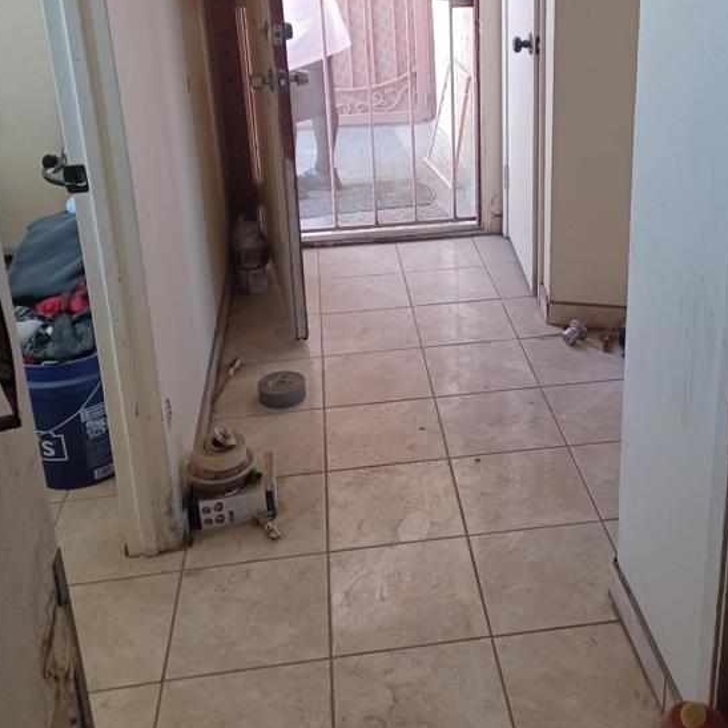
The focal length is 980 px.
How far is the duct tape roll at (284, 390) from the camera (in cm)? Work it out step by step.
Endpoints: (257, 390), (306, 390)
Actual size ≈ 14.7 cm
Size in pixels = 306 - 257 = 49 px
Distance = focal length · actual size / size in pixels = 980 · 14.7 / 49 = 294.0 cm
